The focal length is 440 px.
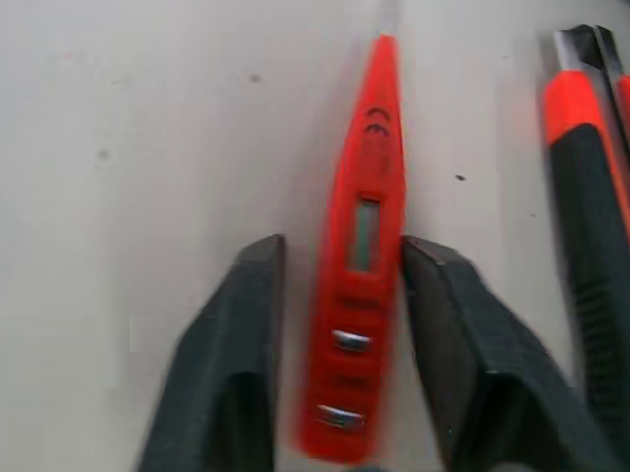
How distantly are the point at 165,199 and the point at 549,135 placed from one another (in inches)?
3.78

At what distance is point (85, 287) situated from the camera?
95 millimetres

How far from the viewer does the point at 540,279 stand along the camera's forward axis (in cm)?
10.4

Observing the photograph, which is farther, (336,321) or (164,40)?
(164,40)

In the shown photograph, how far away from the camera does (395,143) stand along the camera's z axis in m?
0.10

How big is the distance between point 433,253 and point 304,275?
0.094ft

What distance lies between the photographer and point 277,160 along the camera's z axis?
106mm

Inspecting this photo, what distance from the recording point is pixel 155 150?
10.5 centimetres

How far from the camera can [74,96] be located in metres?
0.11

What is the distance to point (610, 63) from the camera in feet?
0.37

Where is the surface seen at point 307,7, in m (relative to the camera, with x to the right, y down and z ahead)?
(-0.002, -0.062, 0.117)

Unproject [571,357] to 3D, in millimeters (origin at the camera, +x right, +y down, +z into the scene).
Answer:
(58, 28, 100)

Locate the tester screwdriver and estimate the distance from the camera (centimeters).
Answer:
(361,228), 9.2 centimeters

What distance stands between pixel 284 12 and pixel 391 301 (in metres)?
0.08

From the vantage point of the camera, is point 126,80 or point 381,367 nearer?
point 381,367

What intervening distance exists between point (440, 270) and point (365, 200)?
0.069ft

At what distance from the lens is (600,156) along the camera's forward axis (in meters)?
0.10
